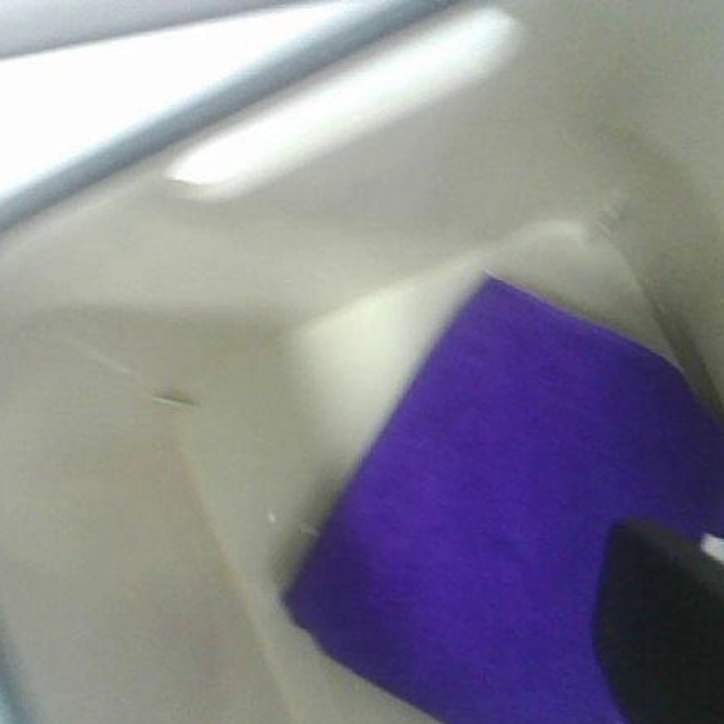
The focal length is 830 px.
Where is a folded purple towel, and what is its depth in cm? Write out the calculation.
Position in the image: (521, 534)
Endpoints: (431, 715), (644, 349)
Apparent span = √((644 − 431)² + (715 − 349)²) = 423 px
True span ≈ 16.8 cm
Distance from the camera = focal length × true span ÷ apparent span = 830 × 16.8 ÷ 423 = 33.0 cm
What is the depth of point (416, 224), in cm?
28.7
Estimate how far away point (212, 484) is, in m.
0.359
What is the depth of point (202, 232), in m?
0.224
